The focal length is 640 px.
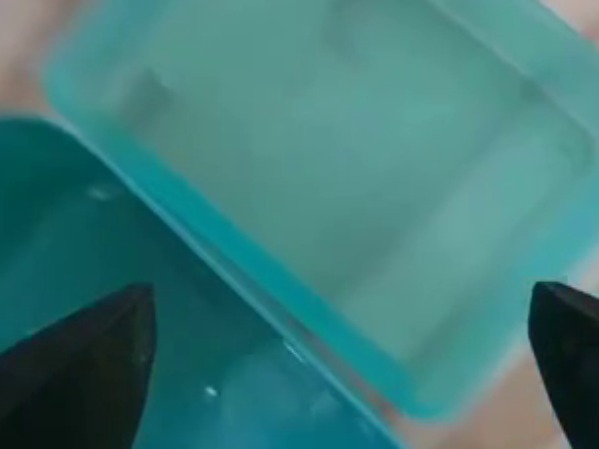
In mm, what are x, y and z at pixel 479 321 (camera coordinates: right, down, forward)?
(100, 54, 358)

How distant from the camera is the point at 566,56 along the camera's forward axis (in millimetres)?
350

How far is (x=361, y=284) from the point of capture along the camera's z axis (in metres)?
0.361

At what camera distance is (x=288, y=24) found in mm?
359

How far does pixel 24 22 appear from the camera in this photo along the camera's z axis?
369mm

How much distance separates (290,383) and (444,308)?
95 millimetres

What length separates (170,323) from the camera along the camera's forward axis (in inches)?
14.31

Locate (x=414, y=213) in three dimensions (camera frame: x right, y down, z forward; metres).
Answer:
(0.064, -0.006, 0.359)

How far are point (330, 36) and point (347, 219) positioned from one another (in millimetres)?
104

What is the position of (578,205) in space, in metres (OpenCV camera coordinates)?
(0.154, -0.011, 0.353)

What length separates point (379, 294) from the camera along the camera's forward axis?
36.1 cm

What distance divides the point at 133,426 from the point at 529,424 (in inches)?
12.31

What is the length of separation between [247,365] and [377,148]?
0.142 metres

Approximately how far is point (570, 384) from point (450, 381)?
27.2 centimetres

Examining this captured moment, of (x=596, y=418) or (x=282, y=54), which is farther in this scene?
(x=282, y=54)

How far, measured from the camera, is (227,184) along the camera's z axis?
0.364 metres

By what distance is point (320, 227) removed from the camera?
1.186 ft

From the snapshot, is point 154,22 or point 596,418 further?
point 154,22

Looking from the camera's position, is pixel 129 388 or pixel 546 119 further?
pixel 546 119

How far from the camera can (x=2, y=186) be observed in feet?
1.023

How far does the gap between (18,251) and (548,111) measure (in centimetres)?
31.0
